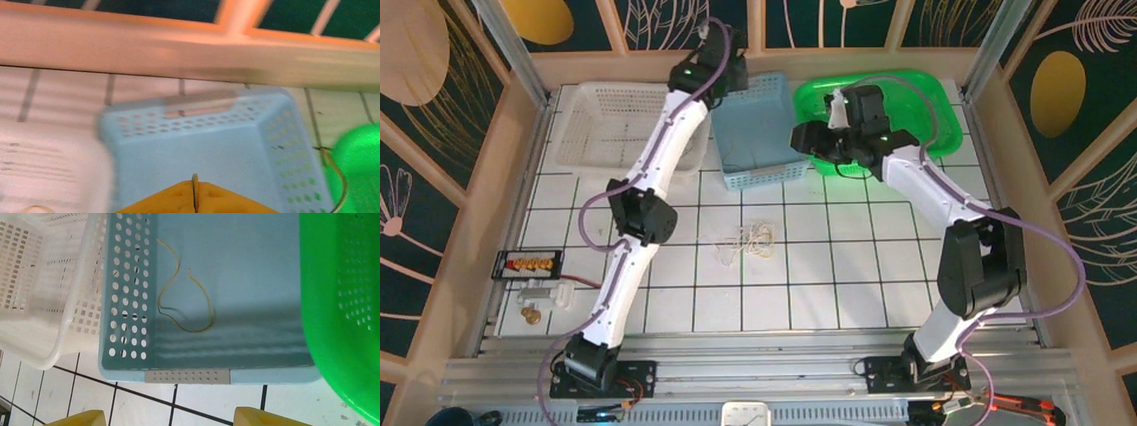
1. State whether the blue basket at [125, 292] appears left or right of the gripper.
left
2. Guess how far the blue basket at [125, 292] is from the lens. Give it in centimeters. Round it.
31
